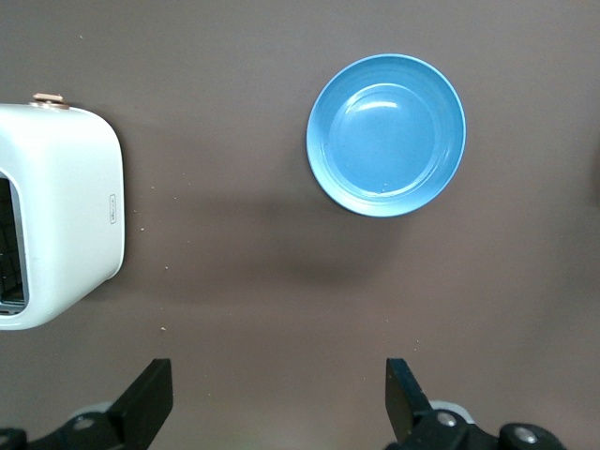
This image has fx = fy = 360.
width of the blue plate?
approximately 19.7 cm
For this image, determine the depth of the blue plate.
approximately 46.8 cm
